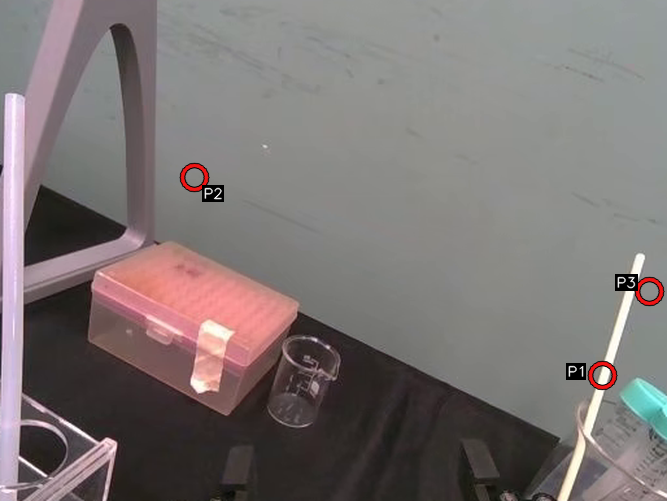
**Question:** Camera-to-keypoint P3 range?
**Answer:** 62.7 centimeters

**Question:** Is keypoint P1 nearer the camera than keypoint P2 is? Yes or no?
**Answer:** Yes

